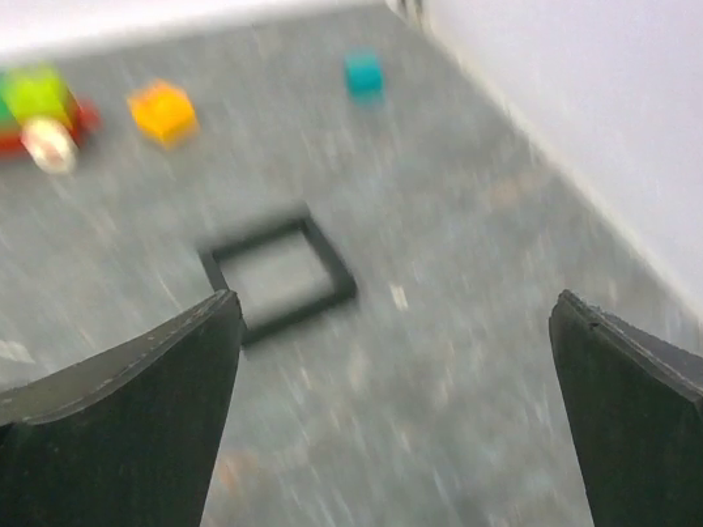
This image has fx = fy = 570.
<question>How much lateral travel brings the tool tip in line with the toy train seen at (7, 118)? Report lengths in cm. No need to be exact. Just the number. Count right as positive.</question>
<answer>-26</answer>
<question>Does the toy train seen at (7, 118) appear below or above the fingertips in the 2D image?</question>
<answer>above</answer>
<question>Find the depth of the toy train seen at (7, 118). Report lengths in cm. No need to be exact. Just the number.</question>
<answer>38</answer>
